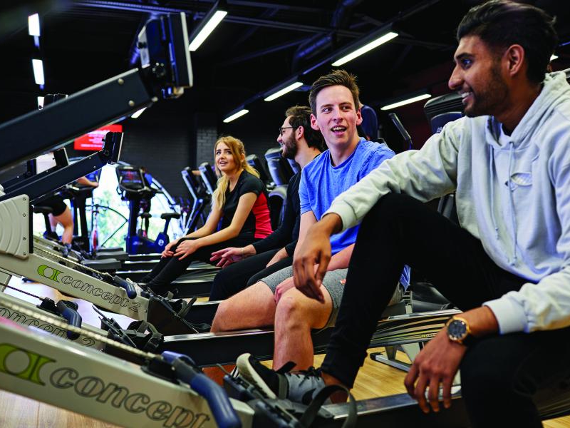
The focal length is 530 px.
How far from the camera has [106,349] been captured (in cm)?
204

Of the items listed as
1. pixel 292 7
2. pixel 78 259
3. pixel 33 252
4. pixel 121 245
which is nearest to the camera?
pixel 33 252

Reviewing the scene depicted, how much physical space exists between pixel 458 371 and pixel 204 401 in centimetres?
52

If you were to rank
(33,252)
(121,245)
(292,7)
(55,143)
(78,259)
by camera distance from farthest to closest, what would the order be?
(121,245), (292,7), (78,259), (33,252), (55,143)

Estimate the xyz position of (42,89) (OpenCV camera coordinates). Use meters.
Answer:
(-5.20, -2.67, 11.40)

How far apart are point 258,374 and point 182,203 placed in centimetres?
1044

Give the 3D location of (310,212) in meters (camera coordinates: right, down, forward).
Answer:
(0.11, -0.01, 2.29)

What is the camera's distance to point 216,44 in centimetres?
1096

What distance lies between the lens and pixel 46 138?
1.06 metres

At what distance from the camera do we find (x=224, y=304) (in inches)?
88.9

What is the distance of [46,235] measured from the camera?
665cm

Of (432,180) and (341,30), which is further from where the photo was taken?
(341,30)

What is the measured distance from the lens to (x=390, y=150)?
2.18 m

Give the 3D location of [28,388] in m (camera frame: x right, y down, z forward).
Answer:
(-0.48, 0.32, 0.98)

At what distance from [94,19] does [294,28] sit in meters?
3.64

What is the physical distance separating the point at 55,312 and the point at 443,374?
1730 mm

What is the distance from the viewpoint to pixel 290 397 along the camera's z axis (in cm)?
124

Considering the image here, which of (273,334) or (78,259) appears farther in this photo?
(78,259)

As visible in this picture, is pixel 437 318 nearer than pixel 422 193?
No

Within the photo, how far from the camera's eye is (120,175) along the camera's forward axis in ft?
24.1

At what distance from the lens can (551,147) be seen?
113cm

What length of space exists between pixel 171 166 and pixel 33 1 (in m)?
11.1

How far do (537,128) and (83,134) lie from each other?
1.01 metres
